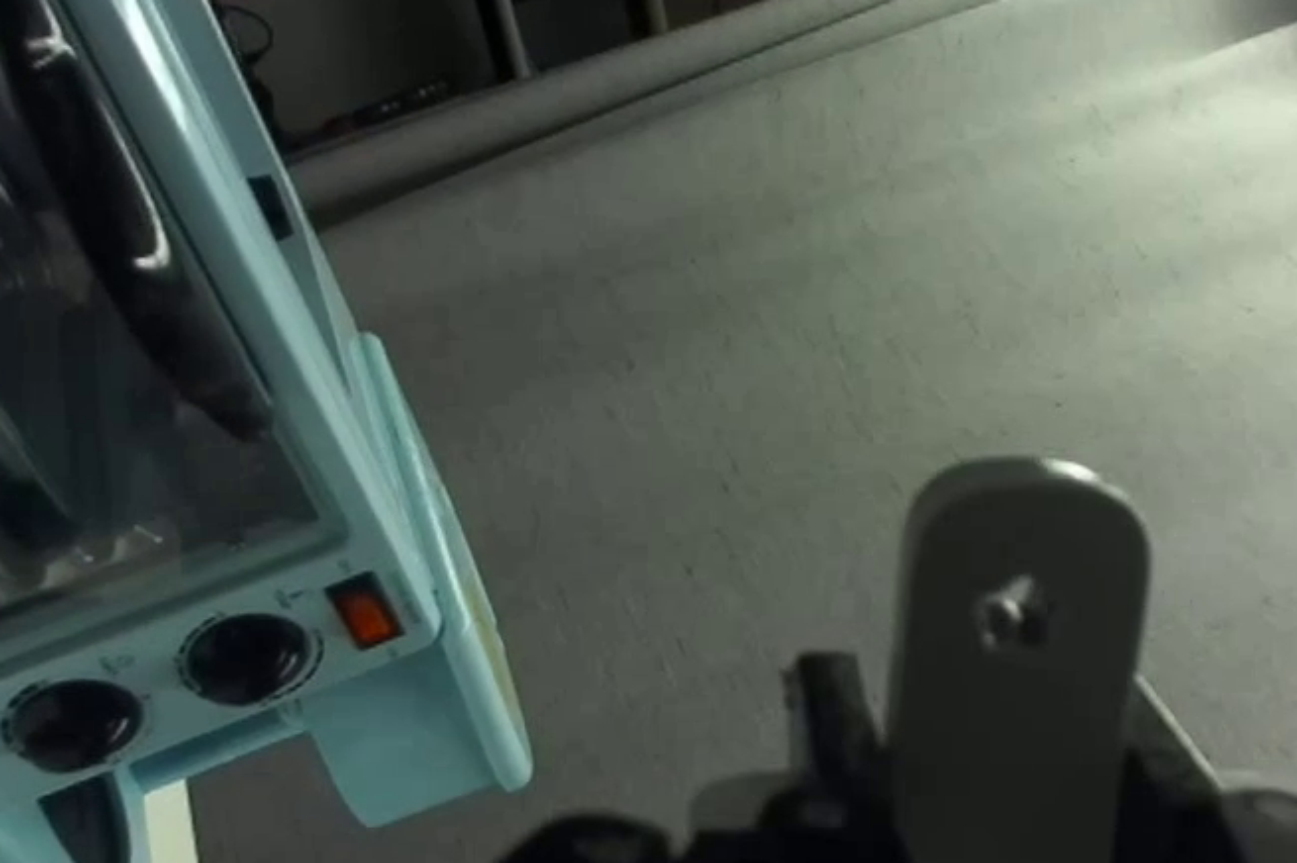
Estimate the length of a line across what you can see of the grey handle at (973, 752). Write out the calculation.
Physical size ≈ 2.3 cm
Edge pixels: (883, 746), (1122, 763)
Size in the image = √((1122 - 883)² + (763 - 746)²) = 240 px
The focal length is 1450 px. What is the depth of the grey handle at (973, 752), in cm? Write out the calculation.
Depth = focal length · physical size / size in the image = 1450 · 2.3 / 240 = 13.9 cm
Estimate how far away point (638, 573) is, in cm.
139.1
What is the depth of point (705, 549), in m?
1.388
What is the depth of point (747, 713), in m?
1.271
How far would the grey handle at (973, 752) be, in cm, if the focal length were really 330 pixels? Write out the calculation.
Depth = focal length · physical size / size in the image = 330 · 2.3 / 240 = 3.2 cm
